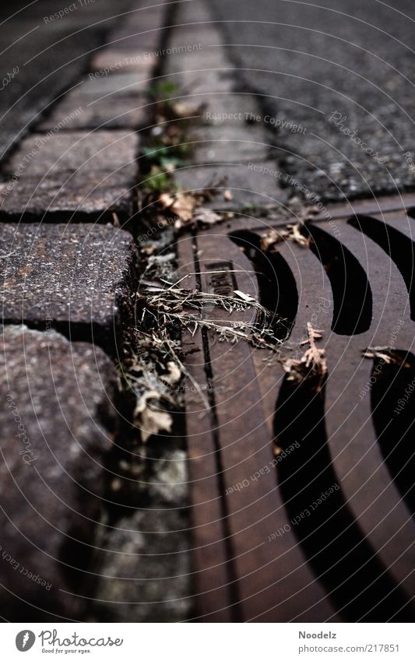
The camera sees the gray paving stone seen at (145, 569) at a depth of 358 mm.
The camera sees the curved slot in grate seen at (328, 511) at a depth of 388 mm.
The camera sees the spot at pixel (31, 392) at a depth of 404 mm.
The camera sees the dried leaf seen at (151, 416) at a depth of 427 mm.
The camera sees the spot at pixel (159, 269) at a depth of 562 mm.
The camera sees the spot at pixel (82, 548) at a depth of 349 mm.
